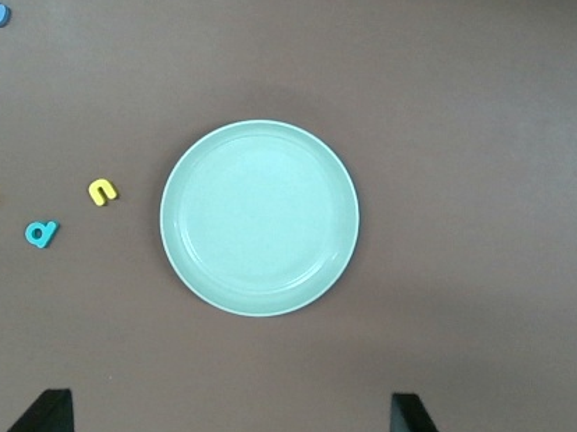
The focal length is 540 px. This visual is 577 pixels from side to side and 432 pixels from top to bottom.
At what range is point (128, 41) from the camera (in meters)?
0.533

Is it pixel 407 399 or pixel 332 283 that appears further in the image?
pixel 332 283

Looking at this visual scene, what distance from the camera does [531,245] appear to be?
0.583 meters

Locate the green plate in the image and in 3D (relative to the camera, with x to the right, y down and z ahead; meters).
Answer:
(261, 218), at (-0.028, 0.002, 0.560)

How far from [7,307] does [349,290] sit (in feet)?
1.199

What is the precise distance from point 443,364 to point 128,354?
1.126 ft

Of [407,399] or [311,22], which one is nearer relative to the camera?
[407,399]

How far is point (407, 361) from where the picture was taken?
0.594 m

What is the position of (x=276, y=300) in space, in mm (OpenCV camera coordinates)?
(-13, 88, 568)

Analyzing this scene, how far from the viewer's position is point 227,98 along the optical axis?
1.790 ft

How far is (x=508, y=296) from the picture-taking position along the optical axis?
58.9 centimetres

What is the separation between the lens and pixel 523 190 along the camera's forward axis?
57.4cm

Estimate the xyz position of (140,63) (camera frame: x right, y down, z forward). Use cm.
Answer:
(-15.0, -15.4, 53.7)

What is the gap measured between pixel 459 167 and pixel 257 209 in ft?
0.706

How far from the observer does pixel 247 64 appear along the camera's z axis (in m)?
0.542

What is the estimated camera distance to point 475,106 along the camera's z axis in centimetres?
55.9

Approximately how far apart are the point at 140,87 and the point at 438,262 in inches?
14.21

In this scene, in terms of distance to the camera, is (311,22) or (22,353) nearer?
(311,22)
